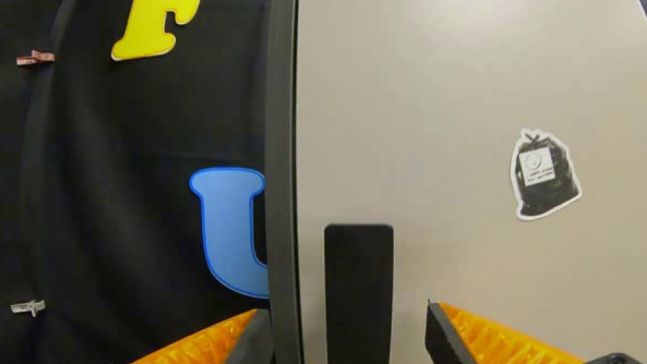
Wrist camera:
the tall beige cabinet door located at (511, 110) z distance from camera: 157 millimeters.
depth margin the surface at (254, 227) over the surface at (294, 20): 481 millimeters.
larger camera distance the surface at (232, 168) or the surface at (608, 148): The surface at (232, 168).
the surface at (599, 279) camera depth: 147 millimeters.
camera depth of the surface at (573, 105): 149 millimeters.
